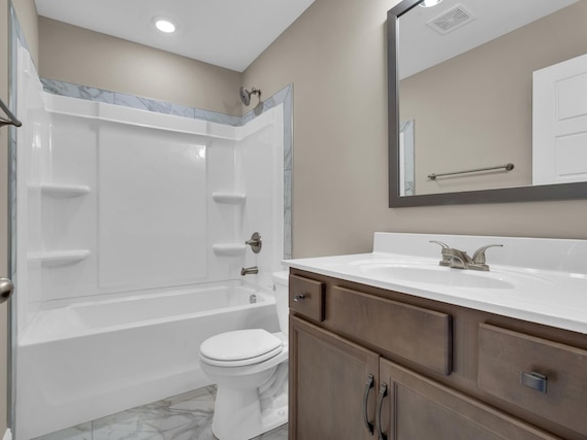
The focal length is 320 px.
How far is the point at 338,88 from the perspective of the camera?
6.03 ft

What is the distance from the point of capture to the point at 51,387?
1541 millimetres

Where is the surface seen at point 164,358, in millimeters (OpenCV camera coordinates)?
(-752, 805, 1820)

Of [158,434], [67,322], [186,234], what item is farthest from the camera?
[186,234]

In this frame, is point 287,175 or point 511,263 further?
point 287,175

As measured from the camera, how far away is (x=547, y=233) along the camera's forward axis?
3.46ft

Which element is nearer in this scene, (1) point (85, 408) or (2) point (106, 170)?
(1) point (85, 408)

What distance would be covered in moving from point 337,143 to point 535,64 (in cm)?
95

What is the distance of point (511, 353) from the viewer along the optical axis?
24.4 inches

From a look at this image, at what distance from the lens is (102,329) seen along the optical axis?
66.5 inches

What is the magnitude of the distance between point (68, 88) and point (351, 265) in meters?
2.38

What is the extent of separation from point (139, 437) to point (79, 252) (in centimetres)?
134

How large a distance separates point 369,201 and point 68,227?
2095mm

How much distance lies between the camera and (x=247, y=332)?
1724mm

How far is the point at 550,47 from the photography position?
105 cm

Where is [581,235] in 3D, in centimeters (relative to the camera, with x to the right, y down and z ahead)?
(88, 5, 99)

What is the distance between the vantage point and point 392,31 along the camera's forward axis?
1492 mm

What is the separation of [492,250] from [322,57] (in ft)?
4.88

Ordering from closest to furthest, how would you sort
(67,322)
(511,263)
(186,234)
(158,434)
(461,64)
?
1. (511,263)
2. (461,64)
3. (158,434)
4. (67,322)
5. (186,234)

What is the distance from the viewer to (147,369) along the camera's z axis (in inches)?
69.8

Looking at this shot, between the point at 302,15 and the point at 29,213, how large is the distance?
209 centimetres

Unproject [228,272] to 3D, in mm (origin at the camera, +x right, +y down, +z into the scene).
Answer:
(-592, 477, 2853)
